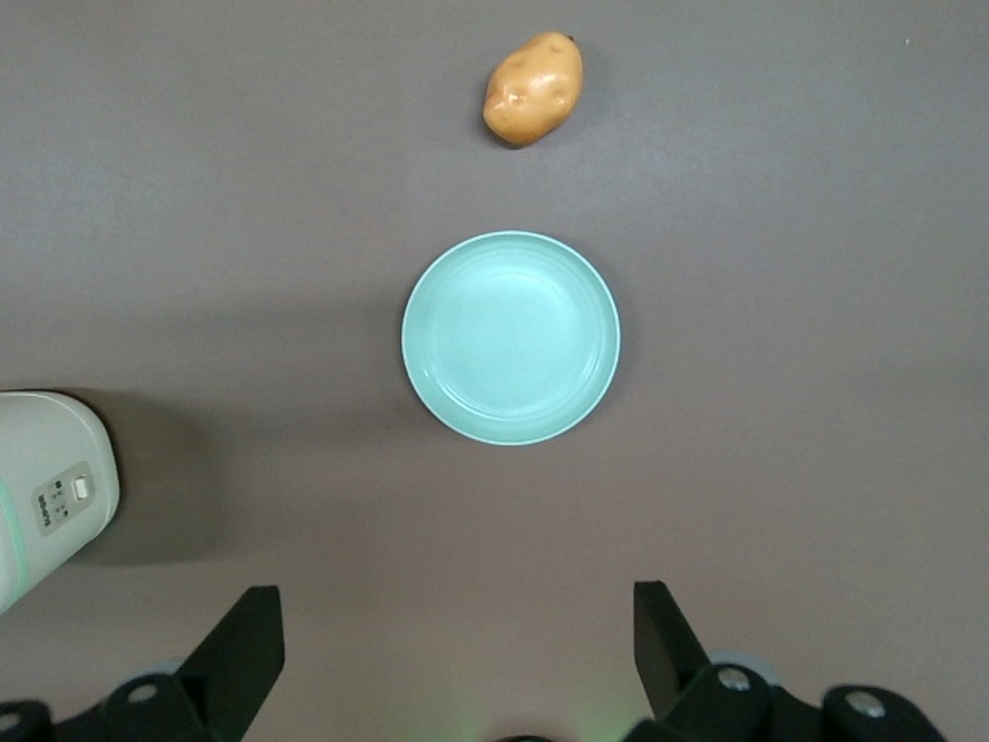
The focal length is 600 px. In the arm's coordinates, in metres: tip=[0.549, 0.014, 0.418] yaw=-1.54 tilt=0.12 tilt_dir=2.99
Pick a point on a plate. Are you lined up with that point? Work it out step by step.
Plate: pixel (510, 339)
Spot straight below the gripper: (501, 320)
Error right in the image ≈ 0.008 m
Error up in the image ≈ -0.018 m
Image right, in the arm's axes = (cos(yaw), sin(yaw)) = (cos(-1.54), sin(-1.54)) = (0.031, -1.000)
Image up, in the arm's axes = (-sin(yaw), cos(yaw)) = (1.000, 0.031)
Move = error right × image right + error up × image up = 0.008 × (0.031, -1.000) + (-0.018) × (1.000, 0.031) = (-0.018, -0.009) m
New position = tip + move = (0.549, 0.014) + (-0.018, -0.009) = (0.531, 0.005) m
Length of the move = √((-0.018)² + (-0.009)²) = 0.02012 m
Lined up (within 0.02 m)? 0.02012 ≥ 0.02, so no
